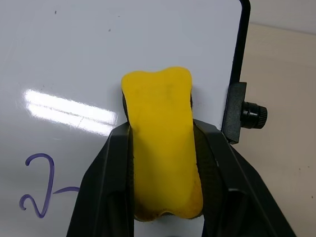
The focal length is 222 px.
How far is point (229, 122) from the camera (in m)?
0.113
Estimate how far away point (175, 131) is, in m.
0.095
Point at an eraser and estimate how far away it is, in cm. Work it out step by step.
Location: (162, 149)
Edges: (155, 72), (168, 213)
Apparent size = √((168 − 155)² + (213 − 72)²) = 142 px
Actual size ≈ 6.3 cm
Distance = focal length × actual size / apparent size = 222 × 6.3 / 142 = 9.8 cm
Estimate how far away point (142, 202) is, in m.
0.089
